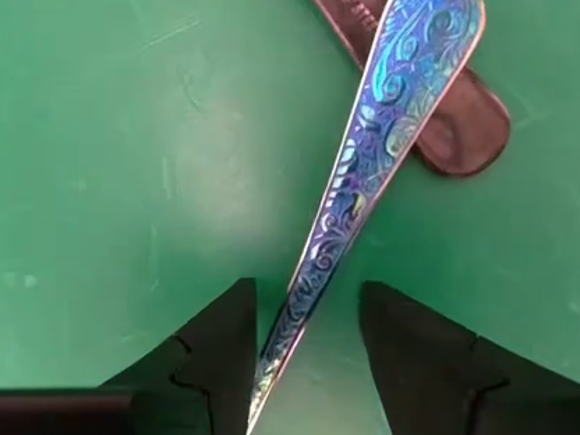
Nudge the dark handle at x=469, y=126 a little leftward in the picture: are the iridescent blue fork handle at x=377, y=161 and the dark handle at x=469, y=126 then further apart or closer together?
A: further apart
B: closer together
B
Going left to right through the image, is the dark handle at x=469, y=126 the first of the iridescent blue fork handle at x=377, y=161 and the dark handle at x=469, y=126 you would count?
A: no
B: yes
A
